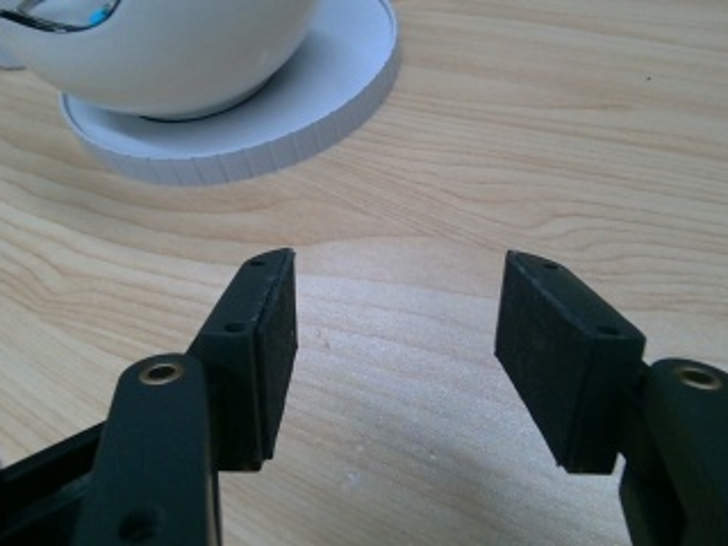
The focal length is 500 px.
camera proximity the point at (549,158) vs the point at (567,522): The point at (567,522).
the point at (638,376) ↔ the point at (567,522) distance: 0.069 m.
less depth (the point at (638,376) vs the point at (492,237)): The point at (638,376).
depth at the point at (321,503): 0.132 m.
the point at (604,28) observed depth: 0.246 m.
